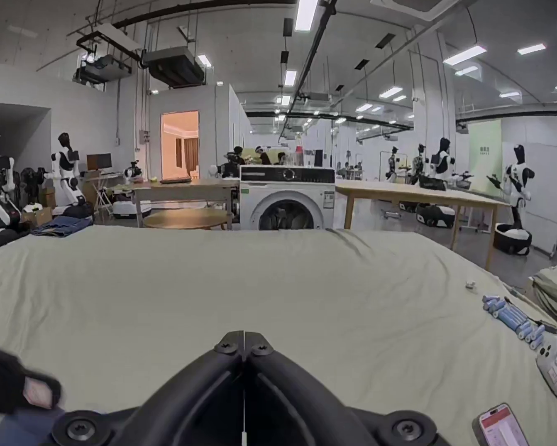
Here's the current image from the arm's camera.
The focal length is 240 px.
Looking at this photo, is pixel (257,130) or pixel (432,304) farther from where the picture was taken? Pixel (257,130)
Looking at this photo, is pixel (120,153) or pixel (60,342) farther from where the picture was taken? Pixel (120,153)
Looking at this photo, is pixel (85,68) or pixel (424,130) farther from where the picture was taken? Pixel (424,130)
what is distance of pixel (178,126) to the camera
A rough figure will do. 6.2 m
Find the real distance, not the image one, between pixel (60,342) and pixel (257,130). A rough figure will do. 8.3 m
